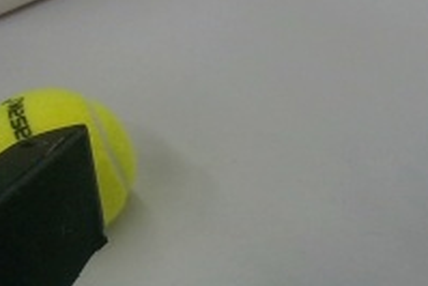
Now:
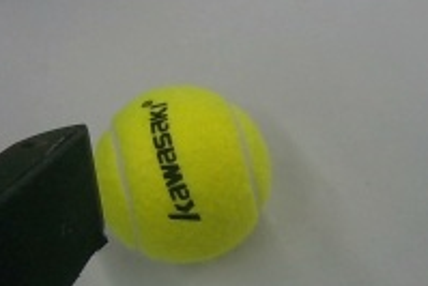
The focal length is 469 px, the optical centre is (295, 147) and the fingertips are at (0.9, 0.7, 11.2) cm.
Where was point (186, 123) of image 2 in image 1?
[39, 106]
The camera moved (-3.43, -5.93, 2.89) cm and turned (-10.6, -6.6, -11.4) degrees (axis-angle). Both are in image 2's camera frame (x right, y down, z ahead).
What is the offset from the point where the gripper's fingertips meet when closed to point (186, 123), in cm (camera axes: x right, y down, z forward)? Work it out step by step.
In image 1: (39, 106)
Lens distortion: small
With the camera's turn undone = (39, 106) rotated by (10.6, 6.6, 11.4) degrees = (117, -24)
Shift in y = -24 - 123 = -147 px
Pixels from centre = -24 - 147 = -171 px
Depth = (focal length * move down - pixels from centre * move ahead) / shift = (469 * (-5.93) - (-171) * 2.89) / (-147) = (-2781.17 - (-494.19)) / (-147) = -2286.98 / (-147) = 15.6 cm
Right of the camera = (x - centre x) * depth / focal length = (186 - 295) * 15.6 / 469 = -3.6 cm
Down from the camera = (y - centre y) * depth / focal length = (123 - 147) * 15.6 / 469 = -0.8 cm
Offset = (right, down, depth) - fingertips = (-3.6, -0.8, 15.6) - (0.9, 0.7, 11.2) = (-4.5, -1.5, 4.4) cm
Would closing now pinch that exact spot? no
